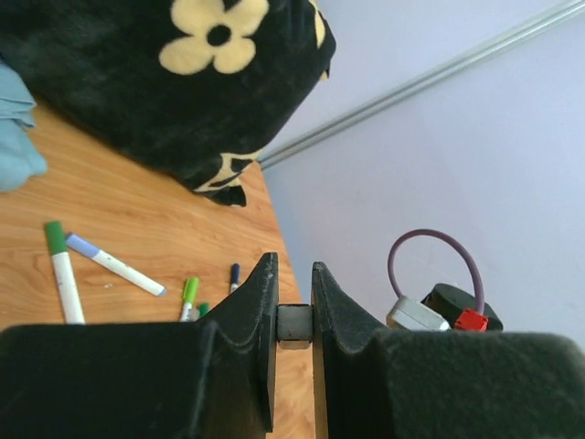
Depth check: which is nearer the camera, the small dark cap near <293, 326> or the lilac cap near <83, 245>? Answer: small dark cap
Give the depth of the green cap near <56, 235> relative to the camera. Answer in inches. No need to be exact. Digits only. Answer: 12
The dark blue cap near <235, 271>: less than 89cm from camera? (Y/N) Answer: Y
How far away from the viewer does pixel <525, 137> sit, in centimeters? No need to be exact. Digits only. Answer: 77
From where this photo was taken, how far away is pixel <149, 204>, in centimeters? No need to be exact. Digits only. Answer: 46
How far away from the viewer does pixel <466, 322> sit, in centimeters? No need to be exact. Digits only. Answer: 28
